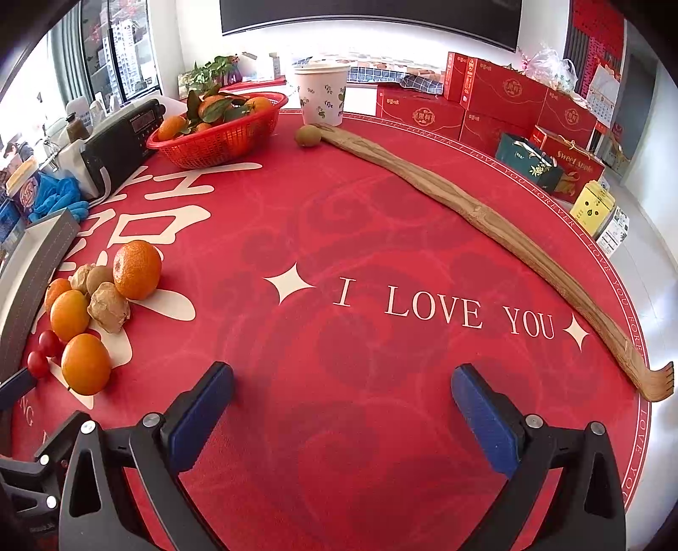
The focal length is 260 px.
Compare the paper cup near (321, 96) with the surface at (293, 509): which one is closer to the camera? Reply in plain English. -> In the comparison between the paper cup near (321, 96) and the surface at (293, 509), the closer to the camera is the surface at (293, 509).
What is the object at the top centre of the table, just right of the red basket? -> It is a white paper cup with a dark printed pattern.
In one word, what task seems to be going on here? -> Grasping
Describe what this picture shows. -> A two-jawed gripper is held over a red table with fruit, a basket, a cup and a long wooden stick with a clawed end, with red gift boxes behind.
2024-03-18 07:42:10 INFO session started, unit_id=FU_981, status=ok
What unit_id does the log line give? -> The unit_id in the log line is FU_981.
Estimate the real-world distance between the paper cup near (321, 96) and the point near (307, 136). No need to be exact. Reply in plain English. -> Taking depth into account, the paper cup near (321, 96) and the point near (307, 136) are 3 inches apart.
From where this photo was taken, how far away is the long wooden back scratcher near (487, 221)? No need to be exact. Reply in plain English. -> The photo places the long wooden back scratcher near (487, 221) at a depth of 7 inches.
